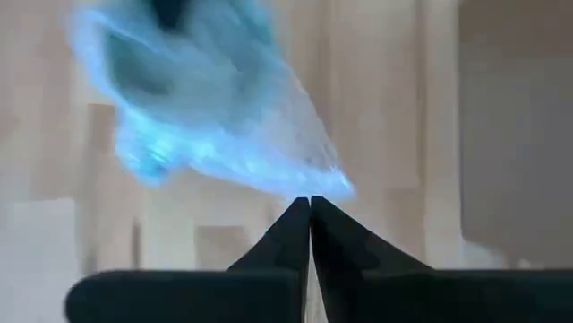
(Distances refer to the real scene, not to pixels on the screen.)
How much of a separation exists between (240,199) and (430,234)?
205 mm

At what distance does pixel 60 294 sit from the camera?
0.745ft

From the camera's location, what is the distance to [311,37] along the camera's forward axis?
0.277 m

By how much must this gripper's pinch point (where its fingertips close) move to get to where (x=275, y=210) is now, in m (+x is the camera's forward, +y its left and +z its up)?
(0.158, 0.021, -0.025)

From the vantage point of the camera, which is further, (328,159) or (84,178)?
(328,159)

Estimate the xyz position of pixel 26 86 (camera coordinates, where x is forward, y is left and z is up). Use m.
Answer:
(0.219, 0.197, 0.058)

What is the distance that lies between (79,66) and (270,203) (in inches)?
7.51

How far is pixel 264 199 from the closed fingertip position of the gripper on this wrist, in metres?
0.159

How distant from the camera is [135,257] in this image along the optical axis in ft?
0.782

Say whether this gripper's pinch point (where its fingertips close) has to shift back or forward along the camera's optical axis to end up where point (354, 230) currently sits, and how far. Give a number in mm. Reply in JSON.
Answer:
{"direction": "back", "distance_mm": 31}

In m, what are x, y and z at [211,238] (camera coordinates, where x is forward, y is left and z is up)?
(0.253, 0.065, -0.065)

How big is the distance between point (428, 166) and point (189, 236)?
0.248 m

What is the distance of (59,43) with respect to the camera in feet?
0.736

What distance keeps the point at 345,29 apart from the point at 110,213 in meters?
0.269

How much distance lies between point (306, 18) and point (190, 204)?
0.662 ft

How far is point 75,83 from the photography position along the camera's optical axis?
0.744 ft

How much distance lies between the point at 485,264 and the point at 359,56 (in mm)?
250

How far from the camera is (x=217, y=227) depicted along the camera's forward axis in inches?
9.99

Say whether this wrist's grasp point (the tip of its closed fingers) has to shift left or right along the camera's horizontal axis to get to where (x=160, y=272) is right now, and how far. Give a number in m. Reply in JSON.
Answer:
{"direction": "left", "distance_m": 0.025}

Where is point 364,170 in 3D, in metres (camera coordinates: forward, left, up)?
(0.290, -0.078, -0.008)

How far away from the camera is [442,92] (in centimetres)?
31.2

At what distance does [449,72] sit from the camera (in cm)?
31.4

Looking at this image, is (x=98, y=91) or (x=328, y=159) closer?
(x=98, y=91)

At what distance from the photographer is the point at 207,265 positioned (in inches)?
9.89
